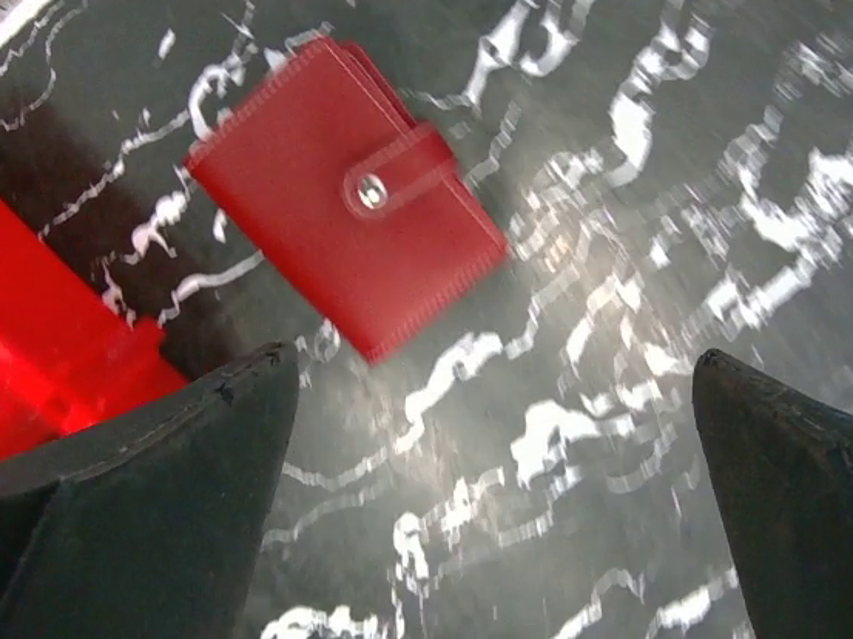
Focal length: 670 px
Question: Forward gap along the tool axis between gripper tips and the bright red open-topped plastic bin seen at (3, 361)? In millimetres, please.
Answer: 20

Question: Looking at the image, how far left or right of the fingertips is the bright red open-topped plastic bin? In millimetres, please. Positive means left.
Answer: 139

